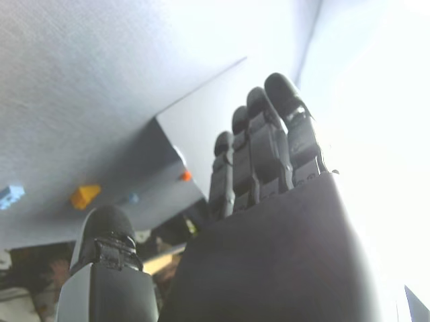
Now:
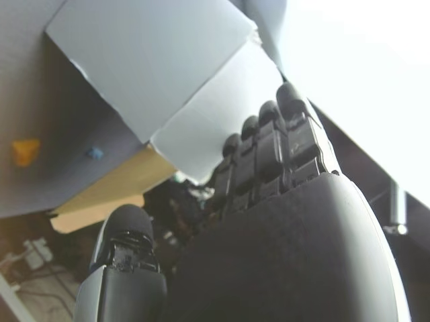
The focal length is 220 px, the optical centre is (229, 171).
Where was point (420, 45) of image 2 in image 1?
out of view
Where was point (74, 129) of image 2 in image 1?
[129, 179]
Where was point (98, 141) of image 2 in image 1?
[139, 189]
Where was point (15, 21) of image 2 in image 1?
[139, 110]
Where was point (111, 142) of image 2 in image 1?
[148, 190]
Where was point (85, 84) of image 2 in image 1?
[158, 150]
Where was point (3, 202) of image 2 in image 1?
[39, 232]
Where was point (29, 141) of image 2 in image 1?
[93, 187]
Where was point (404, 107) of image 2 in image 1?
[412, 218]
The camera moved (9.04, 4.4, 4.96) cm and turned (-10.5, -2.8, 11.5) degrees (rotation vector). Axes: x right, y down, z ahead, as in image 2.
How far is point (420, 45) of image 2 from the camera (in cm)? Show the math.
In image 1: out of view, so can't triangulate
Depth ≈ 25.4 cm
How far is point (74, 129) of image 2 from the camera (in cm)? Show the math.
In image 1: (129, 179)
Lens distortion: small
Corrected for the turn = (129, 179) rotated by (10.5, 2.8, -11.5) degrees = (141, 157)
Disparity in x = 141 - 74 = 67 px
Pixels from centre = 141 - 229 = -88 px
Depth = (focal length * move right - pixels from centre * move ahead) / disparity = (220 * 9.04 - (-88) * 4.96) / 67 = (1988.8 - (-436.48)) / 67 = 2425.28 / 67 = 36.2 cm
